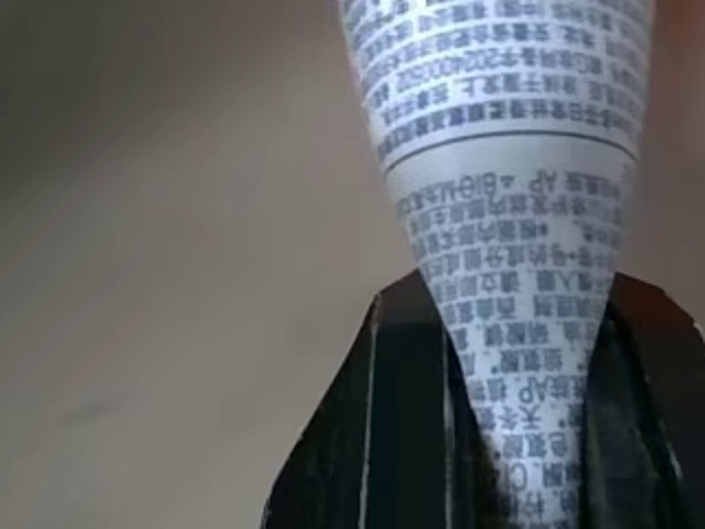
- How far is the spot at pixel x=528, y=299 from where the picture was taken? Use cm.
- 6.6 centimeters
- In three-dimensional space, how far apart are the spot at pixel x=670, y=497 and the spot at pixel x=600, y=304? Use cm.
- 1.6 centimeters
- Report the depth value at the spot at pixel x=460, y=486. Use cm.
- 5.8 centimeters
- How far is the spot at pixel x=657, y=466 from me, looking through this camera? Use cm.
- 6.1 centimeters
